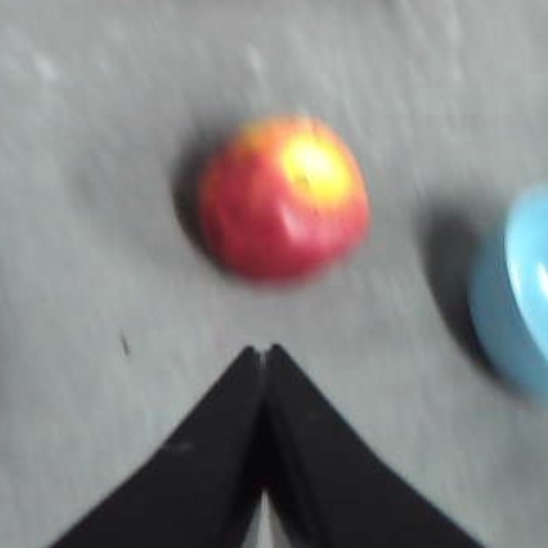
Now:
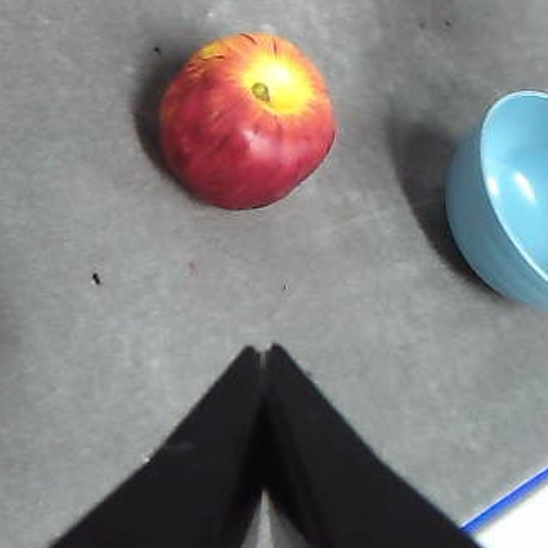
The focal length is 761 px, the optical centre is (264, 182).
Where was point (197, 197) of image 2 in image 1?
[230, 275]
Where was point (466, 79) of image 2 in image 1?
[492, 180]
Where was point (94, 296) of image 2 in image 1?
[123, 365]
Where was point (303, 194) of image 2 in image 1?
[331, 279]
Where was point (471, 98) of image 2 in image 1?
[497, 198]
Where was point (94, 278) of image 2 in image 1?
[124, 347]
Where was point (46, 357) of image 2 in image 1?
[72, 422]
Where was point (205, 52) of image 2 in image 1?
[248, 138]
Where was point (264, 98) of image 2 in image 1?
[301, 183]
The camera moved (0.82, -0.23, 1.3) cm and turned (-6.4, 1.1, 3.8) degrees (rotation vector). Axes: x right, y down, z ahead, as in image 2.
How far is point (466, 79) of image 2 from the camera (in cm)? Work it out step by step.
Match in image 1: (492, 180)
Lens distortion: small
With the camera's turn undone = (492, 180) rotated by (6.4, -1.1, -3.8) degrees = (474, 80)
Disparity in x = 474 - 466 = 8 px, too small to triangulate
Depth by eye ≈ 49.7 cm
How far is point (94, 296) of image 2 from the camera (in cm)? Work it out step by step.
Match in image 1: (123, 365)
Lens distortion: small
With the camera's turn undone = (123, 365) rotated by (6.4, -1.1, -3.8) degrees = (120, 287)
Disparity in x = 120 - 94 = 26 px
Pixels from centre = 120 - 264 = -144 px
Depth = (focal length × move right - pixels from centre × move ahead) / disparity = (761 × 0.82 - (-144) × 1.3) / 26 = (624.02 - (-187.2)) / 26 = 811.22 / 26 = 31.2 cm
